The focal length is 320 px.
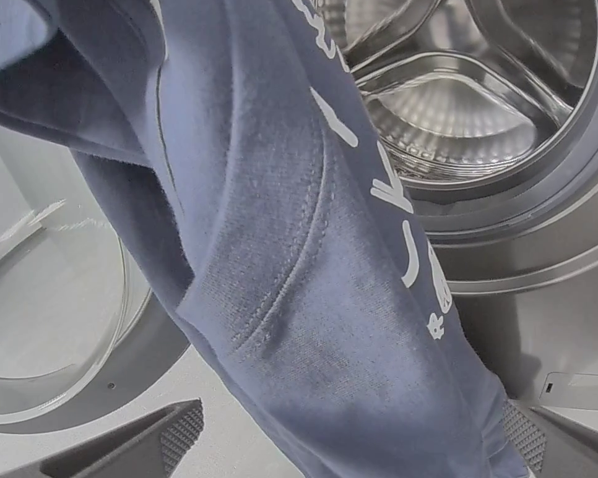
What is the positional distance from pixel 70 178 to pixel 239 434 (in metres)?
0.484

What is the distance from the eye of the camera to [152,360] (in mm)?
338

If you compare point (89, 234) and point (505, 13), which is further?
point (505, 13)

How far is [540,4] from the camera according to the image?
29.3 centimetres

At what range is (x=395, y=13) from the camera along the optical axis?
1.363 feet

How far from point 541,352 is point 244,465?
0.471 metres

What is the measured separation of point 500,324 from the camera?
11.47 inches

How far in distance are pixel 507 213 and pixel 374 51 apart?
15.29 inches

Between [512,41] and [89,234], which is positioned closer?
[89,234]

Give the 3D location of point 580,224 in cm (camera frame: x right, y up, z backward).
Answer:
(21.7, 1.2, -19.2)

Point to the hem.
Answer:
(419, 462)

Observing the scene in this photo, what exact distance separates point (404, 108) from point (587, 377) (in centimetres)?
47.8

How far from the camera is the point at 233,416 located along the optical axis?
552mm

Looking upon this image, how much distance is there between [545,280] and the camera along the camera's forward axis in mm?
235

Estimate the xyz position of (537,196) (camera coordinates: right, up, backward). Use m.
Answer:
(0.178, 0.033, -0.201)

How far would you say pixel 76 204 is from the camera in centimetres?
26.1

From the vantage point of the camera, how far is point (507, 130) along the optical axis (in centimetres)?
42.3

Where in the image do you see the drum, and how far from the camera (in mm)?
(456, 41), 395 mm

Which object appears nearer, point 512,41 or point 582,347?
point 582,347
